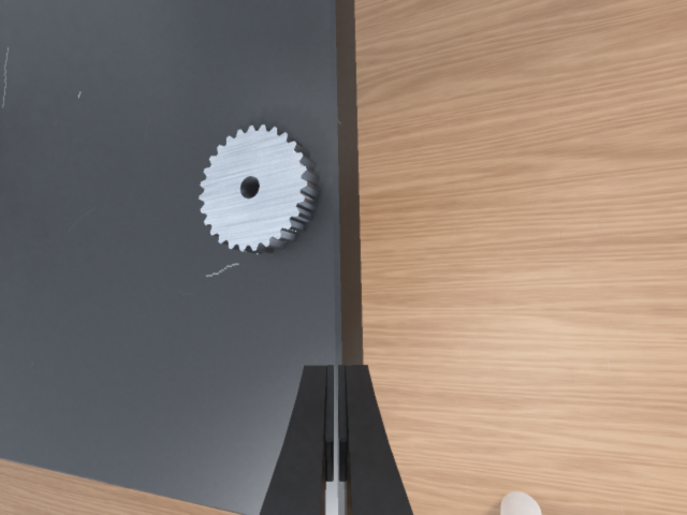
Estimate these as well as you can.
[request] How far away does pixel (511, 310) sit from the point where this was shot?
[reply] 38.8 inches
[request] Can you tell how far pixel (579, 179) is from the camera?
[reply] 37.6 inches
[request] From this vantage point, how far off is the gear seen at (276, 194)?
[reply] 6.3 inches
[request] Tell me the distance between the camera and pixel (441, 136).
[reply] 43.2 inches
[request] whats closer to the camera pixel (384, 409) or pixel (628, 156)
[reply] pixel (628, 156)
[request] pixel (667, 65) further than 50 inches from cam
[reply] no
[request] I need to know: is pixel (470, 421) over 24 inches from the camera?
[reply] yes
[request] need distance the gear seen at (276, 194) to pixel (579, 179)
[reply] 40.0 inches
